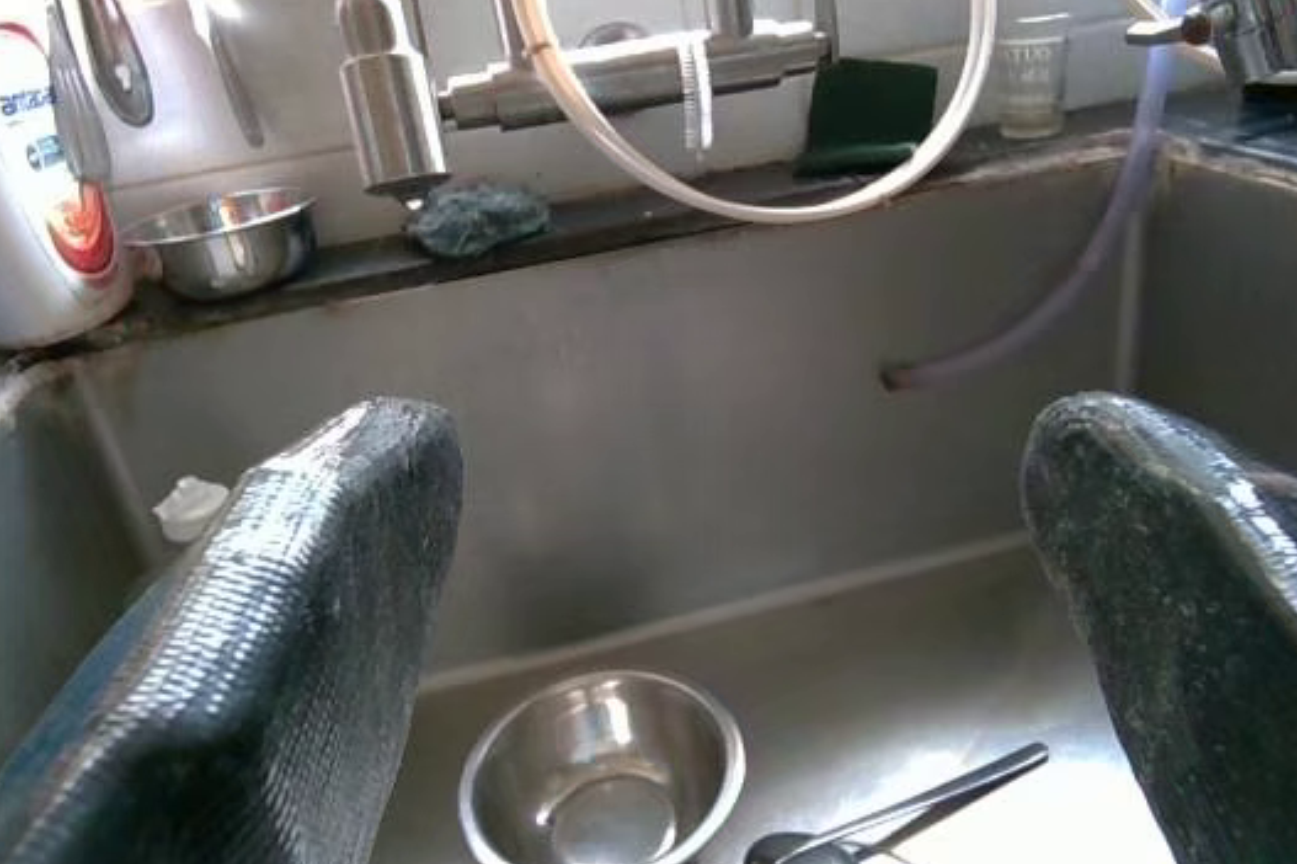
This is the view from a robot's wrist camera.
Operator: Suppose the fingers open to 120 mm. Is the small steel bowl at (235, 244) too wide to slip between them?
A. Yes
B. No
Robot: B.
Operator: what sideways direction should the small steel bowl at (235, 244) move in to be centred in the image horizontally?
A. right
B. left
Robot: A.
